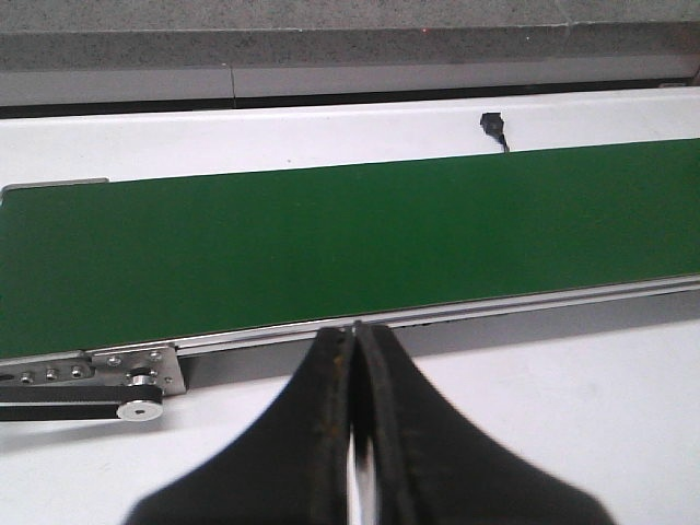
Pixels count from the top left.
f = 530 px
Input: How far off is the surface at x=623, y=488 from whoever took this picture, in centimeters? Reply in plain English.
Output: The distance from the camera to the surface at x=623, y=488 is 36.5 centimeters.
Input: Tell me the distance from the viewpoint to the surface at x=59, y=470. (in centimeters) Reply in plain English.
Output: In this image, the depth of the surface at x=59, y=470 is roughly 34.9 centimeters.
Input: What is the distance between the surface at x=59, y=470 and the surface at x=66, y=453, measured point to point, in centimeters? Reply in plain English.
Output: The straight-line distance between the surface at x=59, y=470 and the surface at x=66, y=453 is 1.1 centimeters.
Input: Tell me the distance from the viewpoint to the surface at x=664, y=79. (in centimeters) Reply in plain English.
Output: The surface at x=664, y=79 lies at roughly 69.3 centimeters from the camera.
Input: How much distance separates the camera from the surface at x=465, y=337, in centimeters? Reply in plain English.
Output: In this image, the depth of the surface at x=465, y=337 is roughly 43.4 centimeters.
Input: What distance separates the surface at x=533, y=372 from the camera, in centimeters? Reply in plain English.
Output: The surface at x=533, y=372 sits 41.7 centimeters from the camera.
